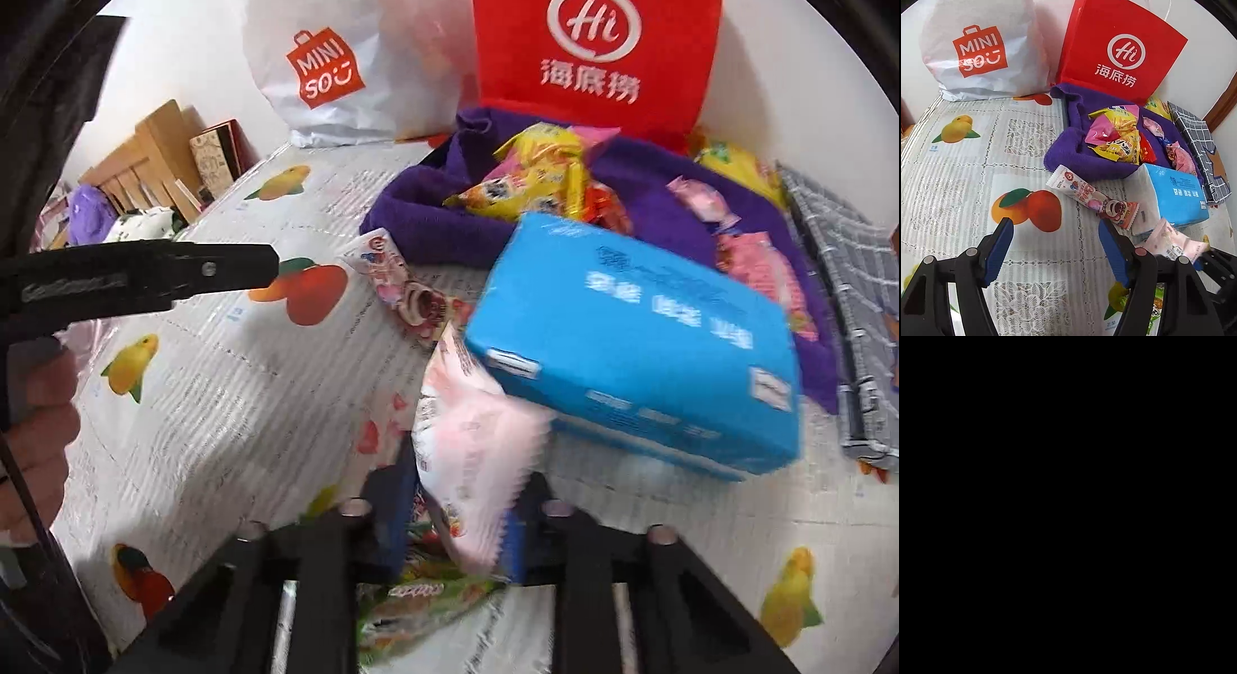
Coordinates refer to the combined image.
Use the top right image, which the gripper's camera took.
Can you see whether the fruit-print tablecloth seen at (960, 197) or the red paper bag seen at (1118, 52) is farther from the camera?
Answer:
red paper bag
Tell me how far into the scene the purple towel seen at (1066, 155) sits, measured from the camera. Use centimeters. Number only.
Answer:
19.5
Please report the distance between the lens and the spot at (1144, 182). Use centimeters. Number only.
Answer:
18.9
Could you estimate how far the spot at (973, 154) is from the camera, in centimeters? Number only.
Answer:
19.1
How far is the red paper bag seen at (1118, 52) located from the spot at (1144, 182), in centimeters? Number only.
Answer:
25.7
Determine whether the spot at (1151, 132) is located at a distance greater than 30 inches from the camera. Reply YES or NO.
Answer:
NO.
